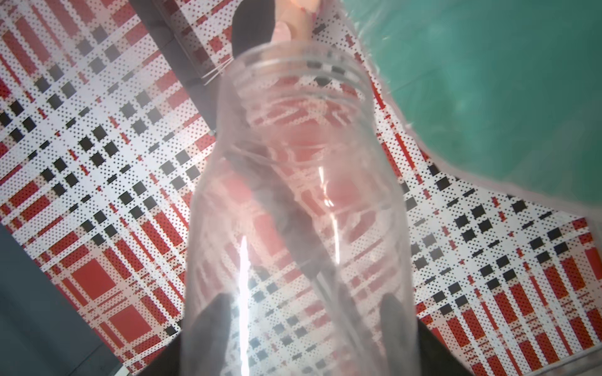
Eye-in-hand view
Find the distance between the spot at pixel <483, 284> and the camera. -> 16.5 in
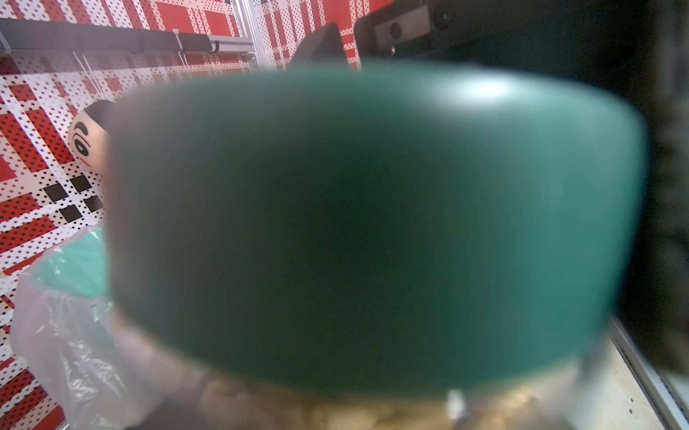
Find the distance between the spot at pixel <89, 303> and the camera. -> 5.5 in
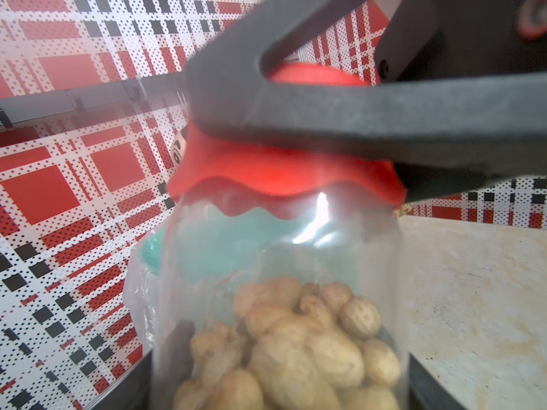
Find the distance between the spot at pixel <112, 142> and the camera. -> 17.1 in
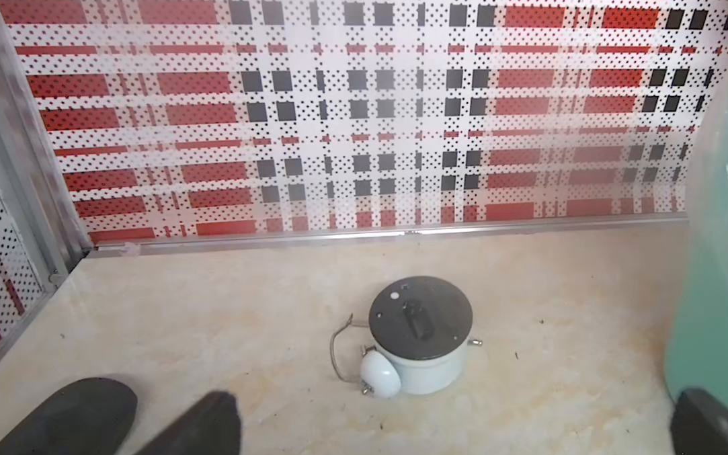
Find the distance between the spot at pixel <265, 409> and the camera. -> 15.8 in
